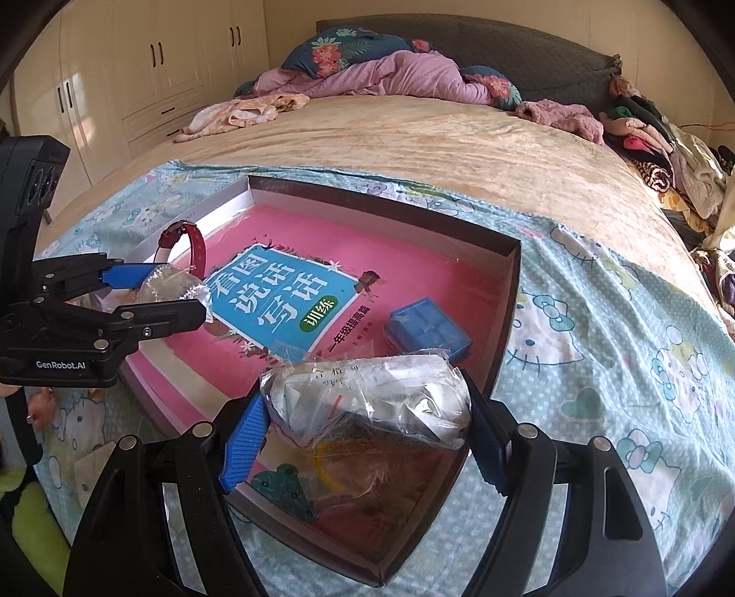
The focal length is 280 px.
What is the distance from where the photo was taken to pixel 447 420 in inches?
3.45

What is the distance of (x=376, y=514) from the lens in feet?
0.34

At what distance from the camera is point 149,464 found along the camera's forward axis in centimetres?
5.4

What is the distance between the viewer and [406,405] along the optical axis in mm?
87

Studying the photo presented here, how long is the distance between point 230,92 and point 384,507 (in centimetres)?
289.4

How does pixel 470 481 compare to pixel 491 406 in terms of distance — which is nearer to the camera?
pixel 491 406

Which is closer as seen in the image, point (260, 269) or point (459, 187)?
point (260, 269)

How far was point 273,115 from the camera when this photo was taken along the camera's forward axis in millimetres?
777

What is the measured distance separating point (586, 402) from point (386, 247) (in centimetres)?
19.8

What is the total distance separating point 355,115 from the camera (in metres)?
0.69

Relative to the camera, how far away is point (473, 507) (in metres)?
0.10

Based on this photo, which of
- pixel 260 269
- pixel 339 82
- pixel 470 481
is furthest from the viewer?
pixel 339 82

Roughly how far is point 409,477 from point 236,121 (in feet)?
3.50

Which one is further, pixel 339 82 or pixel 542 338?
pixel 339 82

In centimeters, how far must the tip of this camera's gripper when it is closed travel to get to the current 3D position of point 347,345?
4.4

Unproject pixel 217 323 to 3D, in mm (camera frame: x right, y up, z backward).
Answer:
(-107, -16, -184)

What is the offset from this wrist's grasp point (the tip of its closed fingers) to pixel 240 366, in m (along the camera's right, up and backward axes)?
(-0.079, -0.004, -0.033)

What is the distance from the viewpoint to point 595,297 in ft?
0.64

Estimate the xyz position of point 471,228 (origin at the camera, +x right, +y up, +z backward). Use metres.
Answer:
(0.083, 0.057, -0.206)

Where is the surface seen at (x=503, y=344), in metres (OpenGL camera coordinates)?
(0.070, -0.022, -0.130)

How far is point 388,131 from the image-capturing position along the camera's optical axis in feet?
1.77

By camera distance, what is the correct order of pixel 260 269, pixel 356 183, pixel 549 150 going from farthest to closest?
pixel 549 150 > pixel 356 183 > pixel 260 269

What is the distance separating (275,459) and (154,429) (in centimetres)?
8.7

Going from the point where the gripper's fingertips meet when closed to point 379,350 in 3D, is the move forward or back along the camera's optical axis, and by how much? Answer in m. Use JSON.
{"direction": "forward", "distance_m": 0.039}

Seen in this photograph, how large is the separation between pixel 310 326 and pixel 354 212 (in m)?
0.12

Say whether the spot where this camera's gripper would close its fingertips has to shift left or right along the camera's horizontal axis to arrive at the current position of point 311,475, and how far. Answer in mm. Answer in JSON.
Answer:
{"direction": "left", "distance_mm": 27}

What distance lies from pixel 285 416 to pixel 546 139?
3.145ft
